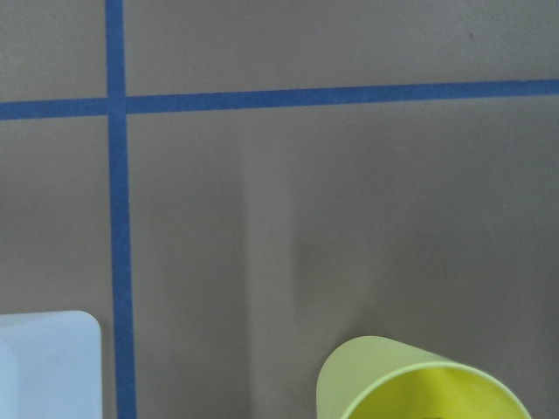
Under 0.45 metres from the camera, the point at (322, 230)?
yes
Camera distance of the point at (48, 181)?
0.214 metres
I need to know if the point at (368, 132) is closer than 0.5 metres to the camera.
yes
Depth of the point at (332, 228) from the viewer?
0.222 metres
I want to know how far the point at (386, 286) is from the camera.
0.221 metres
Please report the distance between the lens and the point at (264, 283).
0.217 metres
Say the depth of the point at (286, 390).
0.214 metres
